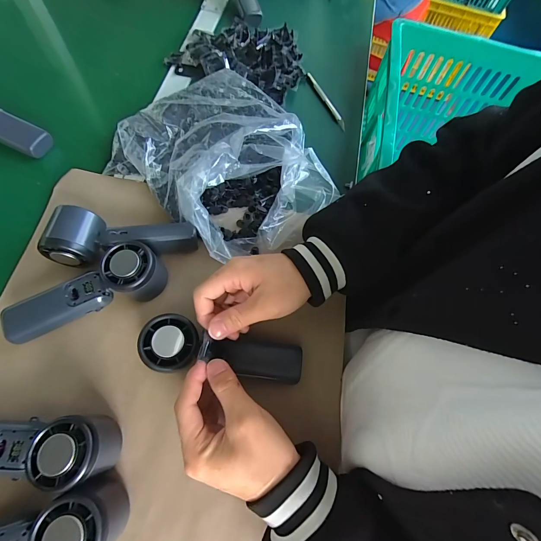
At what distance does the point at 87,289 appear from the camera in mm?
323

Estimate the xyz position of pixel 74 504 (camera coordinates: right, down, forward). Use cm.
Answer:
(-15.3, 18.2, 23.7)

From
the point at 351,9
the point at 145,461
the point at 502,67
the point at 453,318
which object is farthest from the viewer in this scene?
the point at 351,9

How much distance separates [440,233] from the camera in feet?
0.841

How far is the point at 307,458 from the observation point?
0.239 meters

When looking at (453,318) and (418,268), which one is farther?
(418,268)

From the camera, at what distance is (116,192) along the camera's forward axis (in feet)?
1.345

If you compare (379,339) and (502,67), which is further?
(502,67)

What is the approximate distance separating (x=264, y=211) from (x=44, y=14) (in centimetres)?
78.8

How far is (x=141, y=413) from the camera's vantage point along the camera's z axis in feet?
1.030

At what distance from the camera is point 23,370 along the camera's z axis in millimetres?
321

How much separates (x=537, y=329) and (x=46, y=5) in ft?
3.480

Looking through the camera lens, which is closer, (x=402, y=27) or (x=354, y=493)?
(x=354, y=493)

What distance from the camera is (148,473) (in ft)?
0.968

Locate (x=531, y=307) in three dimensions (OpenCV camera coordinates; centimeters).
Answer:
(13.3, 1.9, 15.6)

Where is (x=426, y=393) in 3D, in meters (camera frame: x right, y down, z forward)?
(0.104, 0.082, 0.203)

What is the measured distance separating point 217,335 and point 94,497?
6.17 inches

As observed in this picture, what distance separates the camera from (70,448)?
0.249m

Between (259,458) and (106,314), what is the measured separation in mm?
236

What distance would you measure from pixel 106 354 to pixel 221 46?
528 millimetres

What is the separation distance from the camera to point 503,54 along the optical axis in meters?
0.556

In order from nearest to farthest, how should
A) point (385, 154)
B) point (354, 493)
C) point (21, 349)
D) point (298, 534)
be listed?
point (298, 534)
point (354, 493)
point (21, 349)
point (385, 154)

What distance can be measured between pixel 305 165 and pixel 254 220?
0.110 m
